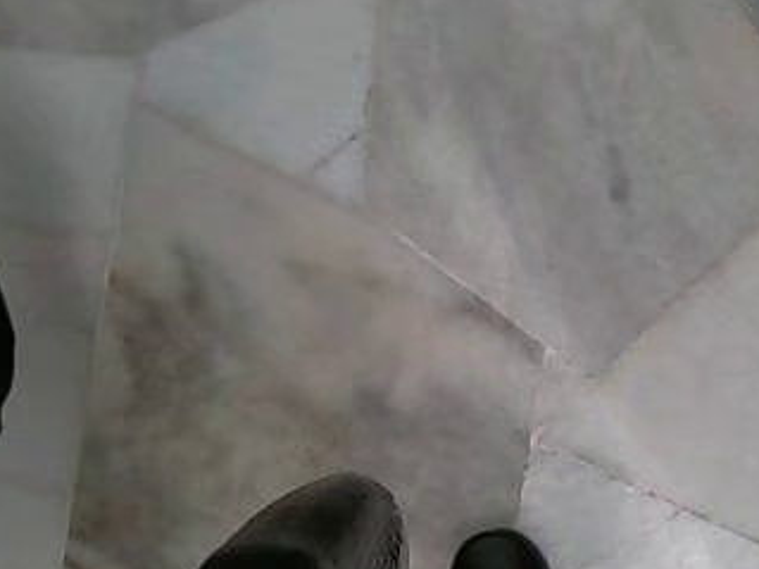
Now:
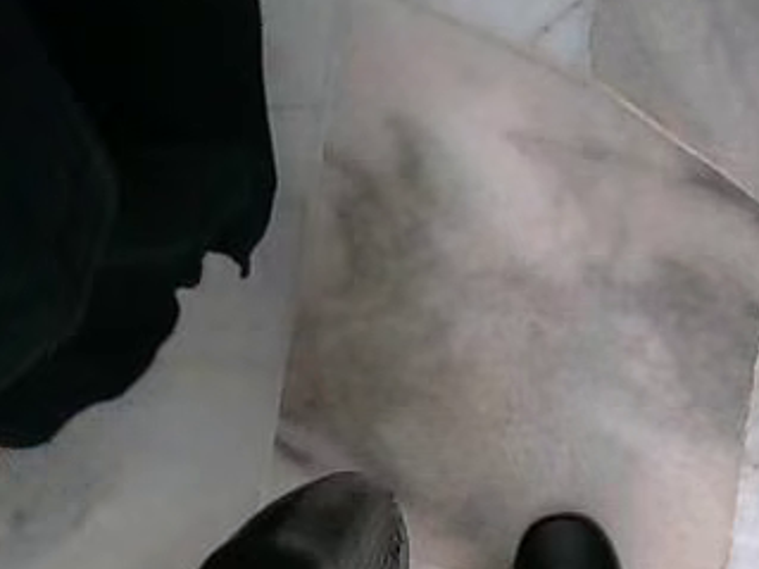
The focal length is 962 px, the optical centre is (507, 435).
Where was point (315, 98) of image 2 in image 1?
[104, 226]
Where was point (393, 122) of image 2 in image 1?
[178, 251]
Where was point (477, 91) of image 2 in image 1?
[258, 221]
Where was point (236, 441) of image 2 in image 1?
[26, 561]
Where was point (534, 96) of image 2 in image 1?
[312, 227]
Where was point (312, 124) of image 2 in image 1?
[101, 252]
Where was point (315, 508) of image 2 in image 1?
on the gripper
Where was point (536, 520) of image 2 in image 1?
out of view
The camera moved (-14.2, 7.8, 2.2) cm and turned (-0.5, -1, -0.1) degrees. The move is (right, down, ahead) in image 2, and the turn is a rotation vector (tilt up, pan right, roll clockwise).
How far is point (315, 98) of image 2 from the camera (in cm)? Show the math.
Same point in image 1: (104, 226)
Lens distortion: small
Corrected for the turn = (104, 226) rotated by (0.5, 1, 0.1) degrees = (123, 218)
Shift in x = 123 − 315 = -192 px
Pixels from centre = 123 − 507 = -384 px
Depth = (focal length × move right − pixels from centre × move ahead) / shift = (962 × (-14.2) − (-384) × 2.2) / (-192) = (-13660.4 − (-844.8)) / (-192) = -12815.6 / (-192) = 66.7 cm
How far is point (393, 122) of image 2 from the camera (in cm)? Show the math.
Same point in image 1: (178, 251)
Lens distortion: small
Corrected for the turn = (178, 251) rotated by (0.5, 1, 0.1) degrees = (196, 243)
Shift in x = 196 − 393 = -197 px
Pixels from centre = 196 − 507 = -311 px
Depth = (focal length × move right − pixels from centre × move ahead) / shift = (962 × (-14.2) − (-311) × 2.2) / (-197) = (-13660.4 − (-684.2)) / (-197) = -12976.2 / (-197) = 65.9 cm
